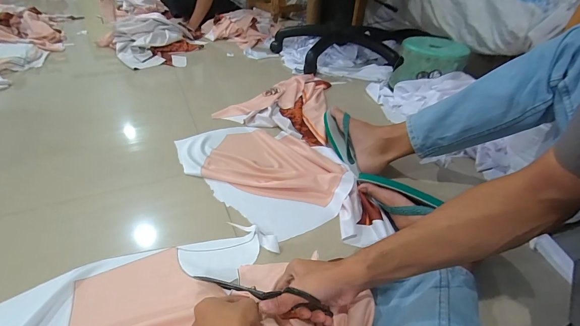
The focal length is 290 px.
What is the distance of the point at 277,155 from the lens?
2.504 feet

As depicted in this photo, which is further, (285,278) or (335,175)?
(335,175)

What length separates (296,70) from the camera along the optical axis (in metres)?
1.277

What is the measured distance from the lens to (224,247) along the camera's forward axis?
54.6 centimetres

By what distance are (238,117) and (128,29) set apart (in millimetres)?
905

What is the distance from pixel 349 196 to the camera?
62.5cm

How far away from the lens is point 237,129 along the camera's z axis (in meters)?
0.868

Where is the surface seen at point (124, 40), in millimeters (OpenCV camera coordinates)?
(-776, -574, 1384)

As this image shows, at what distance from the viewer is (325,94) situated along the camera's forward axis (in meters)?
1.105

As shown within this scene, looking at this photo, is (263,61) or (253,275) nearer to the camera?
(253,275)

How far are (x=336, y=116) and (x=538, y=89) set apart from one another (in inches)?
16.59

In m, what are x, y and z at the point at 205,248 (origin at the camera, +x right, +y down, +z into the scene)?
(-0.155, 0.156, 0.542)

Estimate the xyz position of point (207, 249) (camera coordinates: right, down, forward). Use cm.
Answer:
(-15.2, 15.9, 54.1)

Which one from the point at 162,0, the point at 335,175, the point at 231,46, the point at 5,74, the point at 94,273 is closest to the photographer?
the point at 94,273

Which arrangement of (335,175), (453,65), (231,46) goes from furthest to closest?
(231,46) > (453,65) > (335,175)

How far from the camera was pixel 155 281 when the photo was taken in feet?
1.589

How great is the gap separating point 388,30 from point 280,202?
1276mm

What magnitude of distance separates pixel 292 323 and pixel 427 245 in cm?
21.9

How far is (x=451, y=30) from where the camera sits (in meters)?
1.249

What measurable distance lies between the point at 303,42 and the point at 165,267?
124.7cm

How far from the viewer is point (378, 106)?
3.520ft

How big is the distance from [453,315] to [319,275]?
0.599 feet

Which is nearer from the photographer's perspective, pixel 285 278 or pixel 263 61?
pixel 285 278
